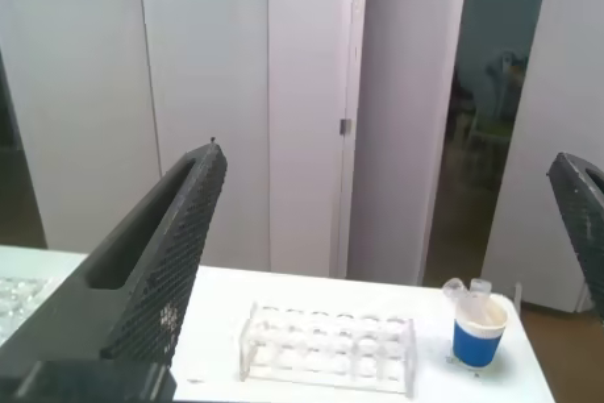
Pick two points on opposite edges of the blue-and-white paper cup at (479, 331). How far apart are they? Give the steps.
Physical size ≈ 6.6 cm
Opposite edges: (454, 329), (502, 334)
Apparent size = √((502 - 454)² + (334 - 329)²) = 48 px
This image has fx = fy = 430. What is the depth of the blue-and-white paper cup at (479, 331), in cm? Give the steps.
Depth = focal length × physical size / apparent size = 430 × 6.6 / 48 = 59.1 cm
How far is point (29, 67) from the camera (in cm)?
131.8
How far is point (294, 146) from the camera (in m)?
1.339
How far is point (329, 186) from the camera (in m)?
1.237
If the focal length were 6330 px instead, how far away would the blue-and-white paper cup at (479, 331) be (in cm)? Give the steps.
Depth = focal length × physical size / apparent size = 6330 × 6.6 / 48 = 870.4 cm
